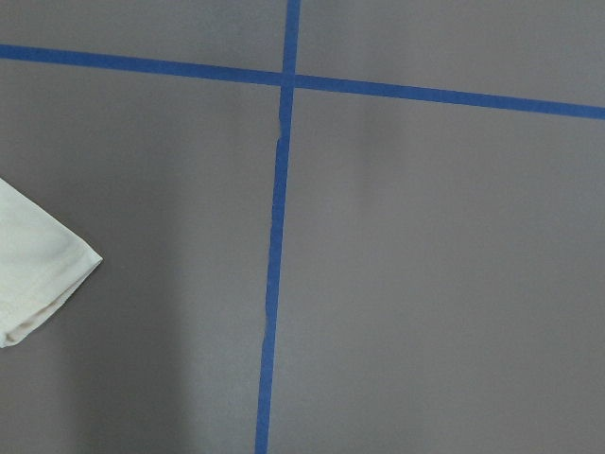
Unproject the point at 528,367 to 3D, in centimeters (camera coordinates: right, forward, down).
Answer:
(19.5, 37.7, 12.3)

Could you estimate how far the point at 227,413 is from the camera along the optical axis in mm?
349

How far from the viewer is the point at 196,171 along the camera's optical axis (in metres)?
0.332

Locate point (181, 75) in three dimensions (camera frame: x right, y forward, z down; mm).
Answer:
(-91, 325, -112)

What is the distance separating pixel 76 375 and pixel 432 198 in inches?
12.24

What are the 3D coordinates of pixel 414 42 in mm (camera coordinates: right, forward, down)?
(87, 344, -144)

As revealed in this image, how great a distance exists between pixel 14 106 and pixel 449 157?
1.084ft

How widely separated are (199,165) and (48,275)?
13.8 centimetres

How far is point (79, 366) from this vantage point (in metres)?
0.333

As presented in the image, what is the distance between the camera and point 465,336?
36.8 centimetres

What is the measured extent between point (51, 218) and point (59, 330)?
3.36 inches

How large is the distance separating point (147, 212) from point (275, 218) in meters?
0.096

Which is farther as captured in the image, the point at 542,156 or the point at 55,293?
the point at 542,156

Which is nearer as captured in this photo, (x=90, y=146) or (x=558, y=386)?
(x=90, y=146)

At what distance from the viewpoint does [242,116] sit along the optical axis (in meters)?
0.333

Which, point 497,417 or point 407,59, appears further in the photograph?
point 497,417

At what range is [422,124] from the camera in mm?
350

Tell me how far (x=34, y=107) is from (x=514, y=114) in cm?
37.0

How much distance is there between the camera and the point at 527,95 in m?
0.358

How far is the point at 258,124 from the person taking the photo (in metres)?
0.335

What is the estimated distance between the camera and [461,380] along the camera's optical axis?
1.217ft
